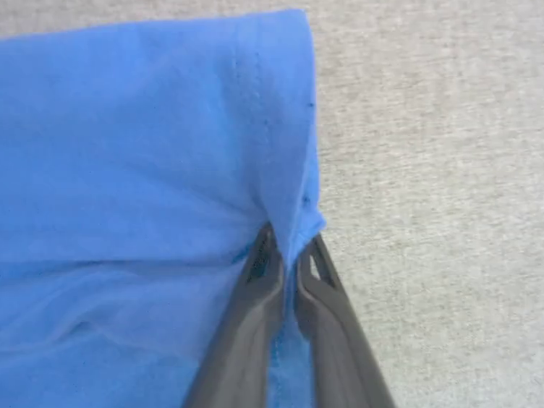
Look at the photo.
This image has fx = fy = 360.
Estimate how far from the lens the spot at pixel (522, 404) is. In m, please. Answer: That's 0.137 metres.
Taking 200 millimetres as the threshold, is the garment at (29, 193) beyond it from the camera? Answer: No.
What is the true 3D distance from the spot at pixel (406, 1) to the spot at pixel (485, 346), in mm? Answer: My estimate is 126 millimetres.
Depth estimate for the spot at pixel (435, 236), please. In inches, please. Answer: Roughly 4.8 inches.
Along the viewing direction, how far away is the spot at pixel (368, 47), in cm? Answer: The spot at pixel (368, 47) sits about 11.3 centimetres away.
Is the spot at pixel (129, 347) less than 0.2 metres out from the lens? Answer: Yes.
